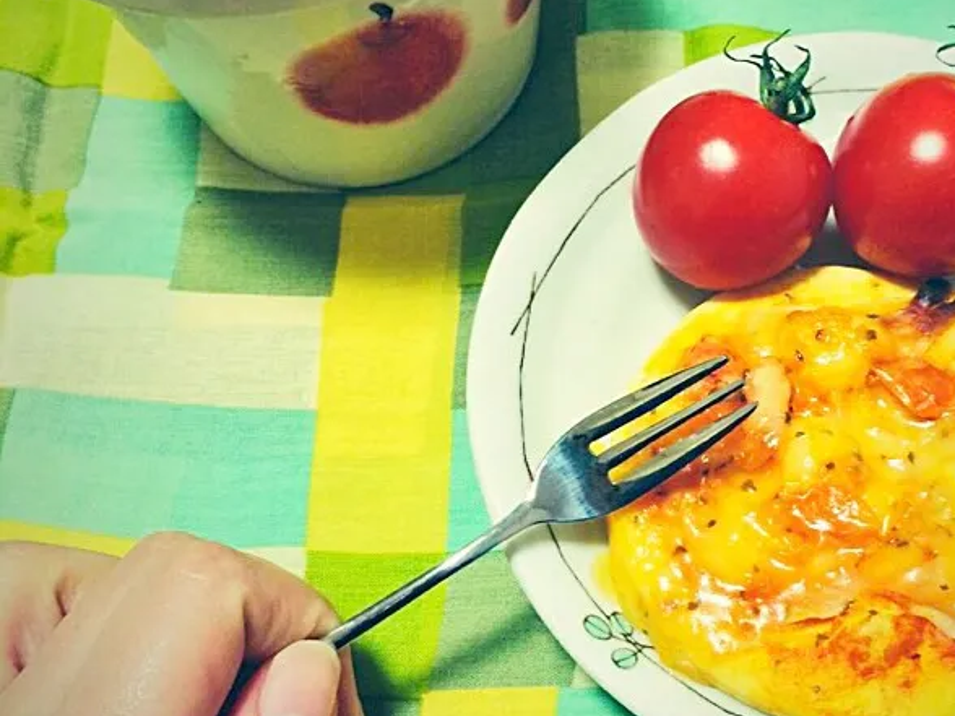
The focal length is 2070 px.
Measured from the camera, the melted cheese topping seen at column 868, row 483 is 31.1 cm away.
